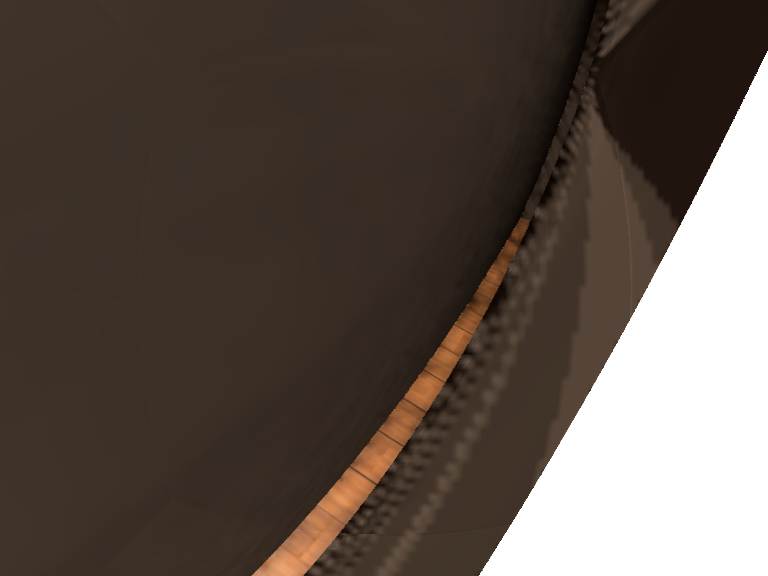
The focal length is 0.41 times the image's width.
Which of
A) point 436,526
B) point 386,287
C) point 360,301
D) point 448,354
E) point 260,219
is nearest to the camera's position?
point 436,526

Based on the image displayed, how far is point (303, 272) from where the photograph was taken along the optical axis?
5.16 inches

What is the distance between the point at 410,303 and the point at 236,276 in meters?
0.251

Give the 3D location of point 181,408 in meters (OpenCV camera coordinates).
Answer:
(-0.077, 0.046, 0.097)

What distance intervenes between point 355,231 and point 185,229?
0.092 meters

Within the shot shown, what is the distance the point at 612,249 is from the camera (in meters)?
0.023

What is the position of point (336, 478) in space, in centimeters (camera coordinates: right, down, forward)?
(-10.4, 41.8, 59.7)

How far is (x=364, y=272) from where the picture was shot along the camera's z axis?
0.615ft

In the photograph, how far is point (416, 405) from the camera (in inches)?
33.48

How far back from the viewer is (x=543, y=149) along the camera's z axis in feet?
3.969

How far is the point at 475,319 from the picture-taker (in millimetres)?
1184

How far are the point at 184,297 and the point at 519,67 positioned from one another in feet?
1.193

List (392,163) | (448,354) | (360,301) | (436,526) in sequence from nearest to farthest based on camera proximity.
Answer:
(436,526) → (392,163) → (360,301) → (448,354)

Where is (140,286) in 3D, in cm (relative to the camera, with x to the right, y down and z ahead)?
(-6.3, 0.0, 6.4)

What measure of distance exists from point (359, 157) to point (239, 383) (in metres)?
0.111

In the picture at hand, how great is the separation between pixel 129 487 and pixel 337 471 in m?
0.546

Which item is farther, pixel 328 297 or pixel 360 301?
pixel 360 301

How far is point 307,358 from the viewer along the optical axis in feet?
0.580

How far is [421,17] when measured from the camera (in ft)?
0.323

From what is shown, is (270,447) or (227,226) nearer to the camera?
(227,226)

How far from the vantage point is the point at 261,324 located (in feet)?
0.399

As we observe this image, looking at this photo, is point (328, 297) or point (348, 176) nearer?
point (348, 176)

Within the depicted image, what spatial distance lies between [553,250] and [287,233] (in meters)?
0.087
